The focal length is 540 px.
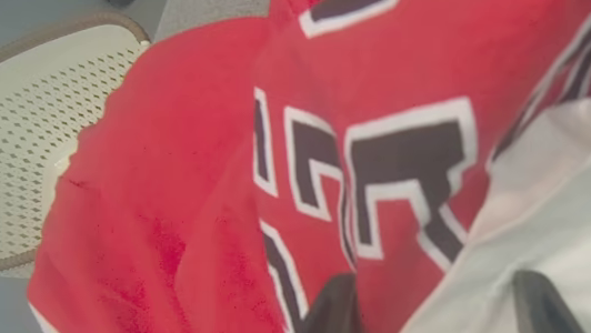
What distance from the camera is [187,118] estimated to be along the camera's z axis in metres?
0.203

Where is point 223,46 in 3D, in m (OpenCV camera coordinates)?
(-0.023, -0.041, 0.211)

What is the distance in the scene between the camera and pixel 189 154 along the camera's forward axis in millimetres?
200

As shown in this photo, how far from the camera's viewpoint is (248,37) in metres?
0.210

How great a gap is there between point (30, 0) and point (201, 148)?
946 millimetres

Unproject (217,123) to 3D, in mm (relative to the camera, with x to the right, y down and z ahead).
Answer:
(-24, -13, 198)

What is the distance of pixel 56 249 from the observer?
0.768ft

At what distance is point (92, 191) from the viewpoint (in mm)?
223

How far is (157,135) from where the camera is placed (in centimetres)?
20.6

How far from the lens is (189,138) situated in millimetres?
201

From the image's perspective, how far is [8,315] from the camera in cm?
80.0

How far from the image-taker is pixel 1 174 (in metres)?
0.804

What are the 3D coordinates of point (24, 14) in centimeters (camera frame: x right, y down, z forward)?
(-41.0, -23.1, 103.1)
